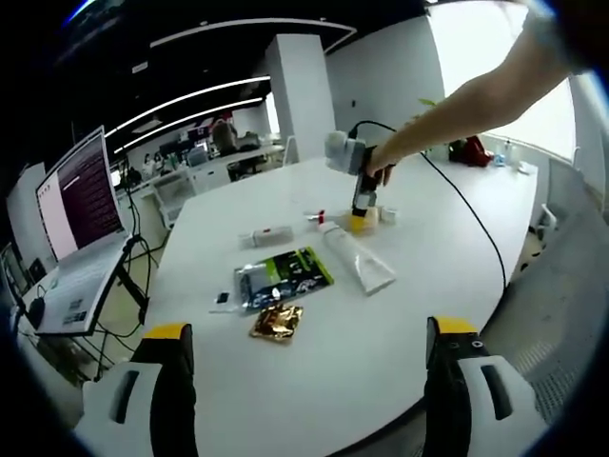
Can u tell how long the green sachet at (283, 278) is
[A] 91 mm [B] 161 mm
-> B
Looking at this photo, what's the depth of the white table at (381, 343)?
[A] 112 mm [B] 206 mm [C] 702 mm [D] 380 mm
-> B
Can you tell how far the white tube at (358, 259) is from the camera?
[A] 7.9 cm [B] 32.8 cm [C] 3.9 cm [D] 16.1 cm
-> B
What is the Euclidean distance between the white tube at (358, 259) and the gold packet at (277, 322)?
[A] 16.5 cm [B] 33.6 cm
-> A
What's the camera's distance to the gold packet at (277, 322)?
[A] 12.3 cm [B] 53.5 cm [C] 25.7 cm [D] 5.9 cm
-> C
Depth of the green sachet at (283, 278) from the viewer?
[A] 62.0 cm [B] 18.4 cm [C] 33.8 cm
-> C
